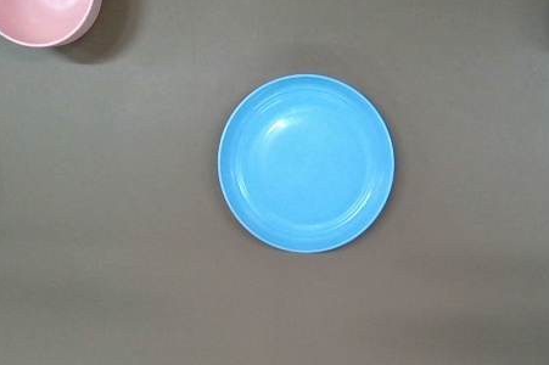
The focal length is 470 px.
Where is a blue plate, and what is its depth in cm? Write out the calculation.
Position in the image: (306, 155)
Edge pixels: (243, 100), (368, 225)
Apparent size = sqrt((368 - 243)**2 + (225 - 100)**2) = 177 px
Real size ~ 20.0 cm
Distance from the camera = focal length * real size / apparent size = 470 * 20.0 / 177 = 53.1 cm
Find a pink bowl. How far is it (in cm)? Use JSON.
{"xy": [38, 0], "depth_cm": 52.0}
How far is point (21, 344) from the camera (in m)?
0.621
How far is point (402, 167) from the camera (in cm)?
54.9
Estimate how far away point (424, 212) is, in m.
0.559
